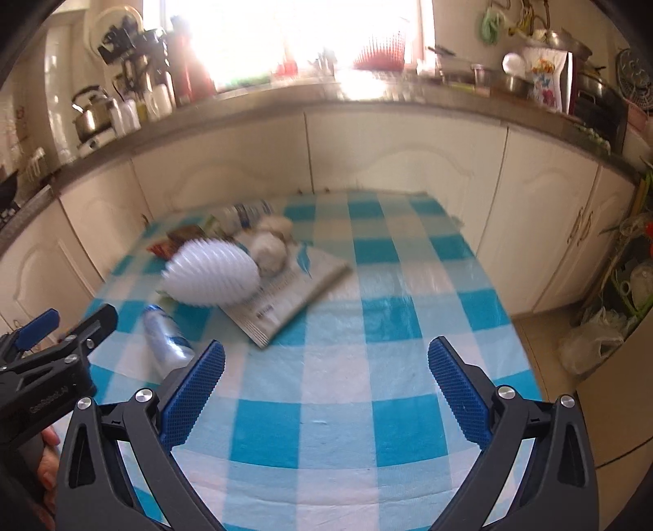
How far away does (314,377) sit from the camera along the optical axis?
0.194 meters

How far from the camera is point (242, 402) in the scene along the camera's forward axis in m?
0.176

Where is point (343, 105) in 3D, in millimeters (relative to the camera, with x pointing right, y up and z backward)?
(25, 284, -365)

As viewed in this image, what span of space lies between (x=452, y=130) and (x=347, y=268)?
349 mm

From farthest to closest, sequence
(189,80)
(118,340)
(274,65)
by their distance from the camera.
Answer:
1. (274,65)
2. (189,80)
3. (118,340)

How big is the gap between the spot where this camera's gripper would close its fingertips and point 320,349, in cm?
9.2

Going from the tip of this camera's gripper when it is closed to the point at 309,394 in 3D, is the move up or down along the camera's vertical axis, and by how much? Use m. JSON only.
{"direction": "down", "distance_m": 0.061}

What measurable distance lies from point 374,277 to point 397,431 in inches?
6.66

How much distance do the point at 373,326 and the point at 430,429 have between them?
0.109 metres

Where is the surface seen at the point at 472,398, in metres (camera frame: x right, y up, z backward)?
(0.048, -0.042, -0.066)

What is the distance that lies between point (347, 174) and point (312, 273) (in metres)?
0.265

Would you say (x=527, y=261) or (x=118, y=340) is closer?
(x=118, y=340)

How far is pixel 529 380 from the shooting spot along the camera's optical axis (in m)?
0.159

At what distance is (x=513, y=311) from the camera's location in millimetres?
734

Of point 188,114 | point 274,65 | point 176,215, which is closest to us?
point 188,114

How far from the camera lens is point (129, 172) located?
1.367ft

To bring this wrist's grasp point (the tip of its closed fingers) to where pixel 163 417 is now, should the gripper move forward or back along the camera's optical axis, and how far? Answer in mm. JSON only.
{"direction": "back", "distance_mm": 73}

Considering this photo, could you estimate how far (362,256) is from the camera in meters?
0.313

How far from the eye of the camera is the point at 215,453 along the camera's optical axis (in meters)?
0.140

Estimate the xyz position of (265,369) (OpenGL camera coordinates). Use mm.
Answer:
(-54, -85, -201)

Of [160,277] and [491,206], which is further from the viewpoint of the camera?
[491,206]

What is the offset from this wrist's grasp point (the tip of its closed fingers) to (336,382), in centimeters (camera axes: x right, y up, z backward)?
(0.6, -5.3, -6.0)

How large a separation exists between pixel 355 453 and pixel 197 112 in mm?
521

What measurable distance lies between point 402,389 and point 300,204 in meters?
0.354

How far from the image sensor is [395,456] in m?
0.137

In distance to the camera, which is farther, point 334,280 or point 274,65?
point 274,65

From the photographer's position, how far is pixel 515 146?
14.92 inches
